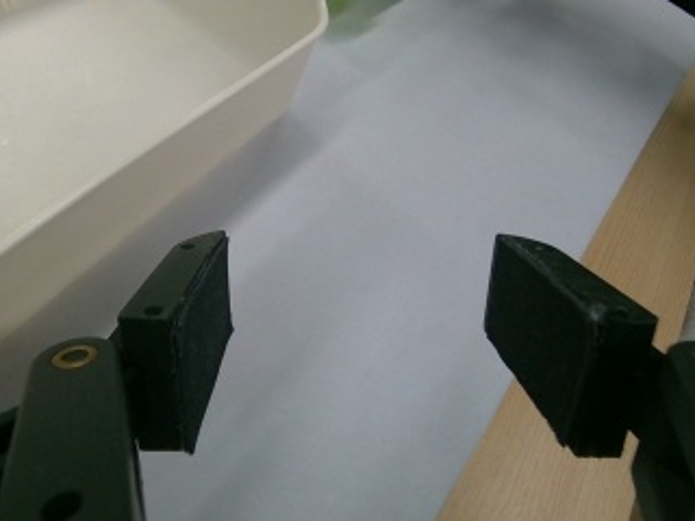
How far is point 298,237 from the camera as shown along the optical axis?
0.631ft

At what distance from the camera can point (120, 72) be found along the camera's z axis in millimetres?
204

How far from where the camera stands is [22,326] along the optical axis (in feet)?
0.465

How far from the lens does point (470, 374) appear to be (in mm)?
187

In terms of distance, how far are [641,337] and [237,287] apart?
0.429ft

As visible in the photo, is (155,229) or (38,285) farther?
(155,229)

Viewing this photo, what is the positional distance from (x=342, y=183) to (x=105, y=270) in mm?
105

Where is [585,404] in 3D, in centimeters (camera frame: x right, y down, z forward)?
(3.8, 2.3, 7.8)

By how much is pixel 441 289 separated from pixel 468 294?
1.2 cm

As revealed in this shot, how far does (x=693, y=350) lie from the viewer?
0.072m

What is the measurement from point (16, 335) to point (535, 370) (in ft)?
0.484

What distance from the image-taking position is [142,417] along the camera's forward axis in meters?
0.073

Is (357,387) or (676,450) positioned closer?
(676,450)

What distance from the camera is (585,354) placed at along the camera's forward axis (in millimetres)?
76

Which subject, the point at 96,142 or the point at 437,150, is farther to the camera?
the point at 437,150

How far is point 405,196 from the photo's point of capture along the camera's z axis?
0.221 meters

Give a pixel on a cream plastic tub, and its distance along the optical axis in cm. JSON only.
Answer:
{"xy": [14, 153], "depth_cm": 17.0}

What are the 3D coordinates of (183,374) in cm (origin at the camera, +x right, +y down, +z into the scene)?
(-2.6, 1.8, 7.4)
